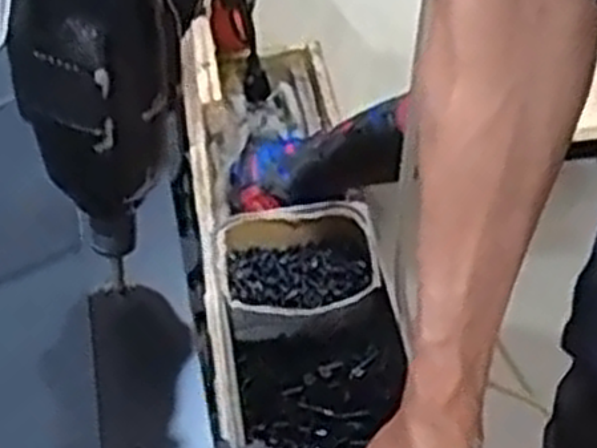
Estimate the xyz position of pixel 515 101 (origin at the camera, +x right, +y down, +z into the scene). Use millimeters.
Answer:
(100, -56, 477)

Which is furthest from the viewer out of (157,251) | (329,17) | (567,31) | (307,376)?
(329,17)

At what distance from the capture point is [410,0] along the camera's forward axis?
1448mm

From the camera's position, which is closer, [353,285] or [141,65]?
[141,65]

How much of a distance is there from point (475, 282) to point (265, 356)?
0.29 m

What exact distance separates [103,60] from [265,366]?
0.47 meters

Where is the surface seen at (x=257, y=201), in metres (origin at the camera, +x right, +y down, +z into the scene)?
(-0.037, -0.020, 0.913)

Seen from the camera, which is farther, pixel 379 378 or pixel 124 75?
pixel 379 378

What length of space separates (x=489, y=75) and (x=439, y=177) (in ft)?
0.18

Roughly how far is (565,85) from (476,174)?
5.8 cm

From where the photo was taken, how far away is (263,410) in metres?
0.76

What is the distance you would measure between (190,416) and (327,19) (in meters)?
1.16

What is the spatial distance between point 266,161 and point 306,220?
122mm

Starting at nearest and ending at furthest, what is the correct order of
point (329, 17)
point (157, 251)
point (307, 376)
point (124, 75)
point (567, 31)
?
point (124, 75), point (157, 251), point (567, 31), point (307, 376), point (329, 17)

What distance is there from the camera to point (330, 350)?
786 mm

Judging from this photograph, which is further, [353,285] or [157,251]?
[353,285]

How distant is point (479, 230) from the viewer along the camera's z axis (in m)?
0.50

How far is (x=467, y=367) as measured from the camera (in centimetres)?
52.5

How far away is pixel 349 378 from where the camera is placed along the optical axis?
767mm

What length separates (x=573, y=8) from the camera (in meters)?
0.47

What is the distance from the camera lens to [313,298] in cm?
83.4

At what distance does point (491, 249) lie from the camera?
0.51 metres

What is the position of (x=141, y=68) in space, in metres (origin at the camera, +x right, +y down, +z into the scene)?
(-0.052, -0.052, 0.345)
